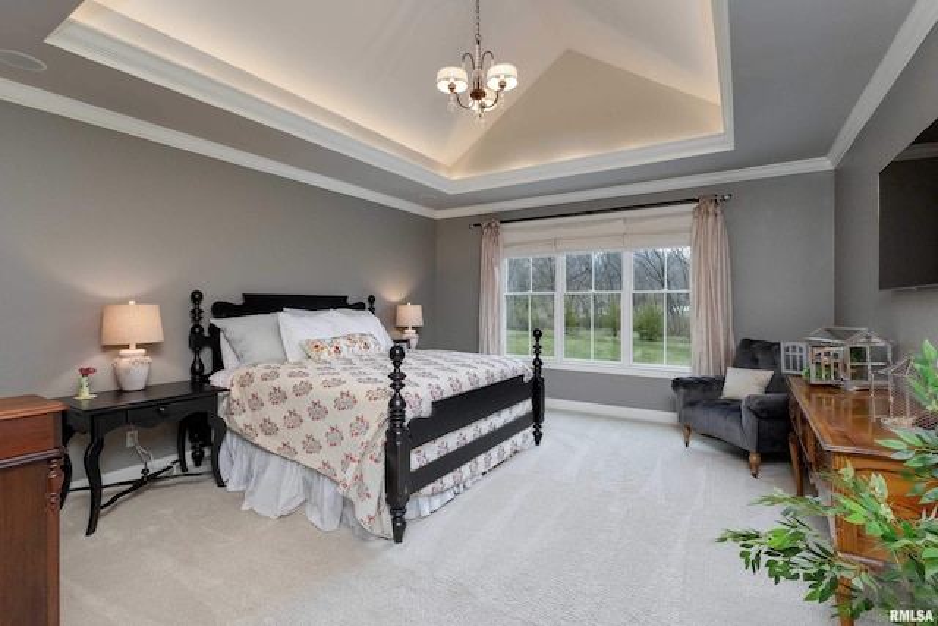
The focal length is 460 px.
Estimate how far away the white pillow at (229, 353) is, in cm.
378.3
